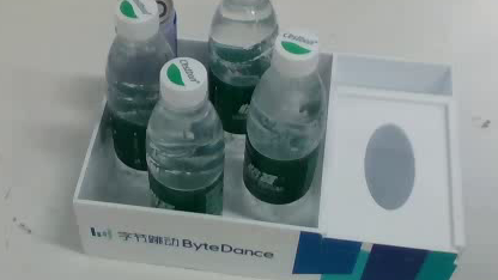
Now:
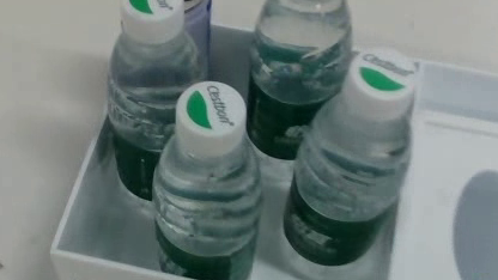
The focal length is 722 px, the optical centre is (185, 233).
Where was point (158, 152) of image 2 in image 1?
[146, 123]
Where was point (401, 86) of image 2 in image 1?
[310, 51]
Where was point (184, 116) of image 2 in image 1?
[166, 80]
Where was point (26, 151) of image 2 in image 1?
[40, 148]
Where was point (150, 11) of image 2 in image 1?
[135, 16]
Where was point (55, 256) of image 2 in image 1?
[77, 205]
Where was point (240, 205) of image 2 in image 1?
[209, 145]
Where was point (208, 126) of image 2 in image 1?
[183, 84]
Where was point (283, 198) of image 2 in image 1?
[241, 164]
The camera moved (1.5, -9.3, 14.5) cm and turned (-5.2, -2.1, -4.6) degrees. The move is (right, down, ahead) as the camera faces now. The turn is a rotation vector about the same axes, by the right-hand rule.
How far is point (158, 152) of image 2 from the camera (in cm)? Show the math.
Match in image 1: (146, 123)
Lens distortion: small
Corrected for the turn = (146, 123) rotated by (5.2, 2.1, 4.6) degrees = (184, 53)
Shift in y = 53 - 152 = -99 px
Pixels from centre = 53 - 233 = -180 px
Depth = (focal length · move down - pixels from centre · move ahead) / shift = (722 · (-9.3) - (-180) · 14.5) / (-99) = (-6714.6 - (-2610)) / (-99) = -4104.6 / (-99) = 41.5 cm
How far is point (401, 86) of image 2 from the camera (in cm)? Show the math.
Match in image 1: (310, 51)
Lens distortion: small
Corrected for the turn = (310, 51) rotated by (5.2, 2.1, 4.6) degrees = (359, -10)
Shift in y = -10 - 86 = -96 px
Pixels from centre = -10 - 233 = -243 px
Depth = (focal length · move down - pixels from centre · move ahead) / shift = (722 · (-9.3) - (-243) · 14.5) / (-96) = (-6714.6 - (-3523.5)) / (-96) = -3191.1 / (-96) = 33.2 cm
